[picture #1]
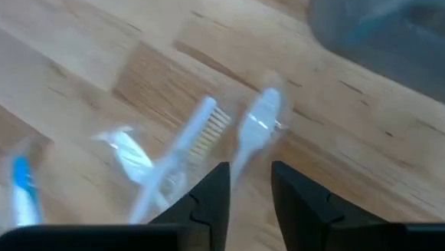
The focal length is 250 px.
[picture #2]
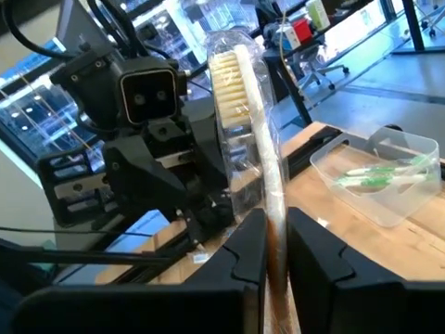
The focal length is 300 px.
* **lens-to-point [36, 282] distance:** 63 cm
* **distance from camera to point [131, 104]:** 25 cm
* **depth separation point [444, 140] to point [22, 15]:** 128 cm
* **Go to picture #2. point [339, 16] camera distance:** 221 cm
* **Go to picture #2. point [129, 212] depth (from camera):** 23 cm
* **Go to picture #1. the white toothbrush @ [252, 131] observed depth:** 14 cm
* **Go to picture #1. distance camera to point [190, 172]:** 14 cm
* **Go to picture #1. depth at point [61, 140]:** 16 cm
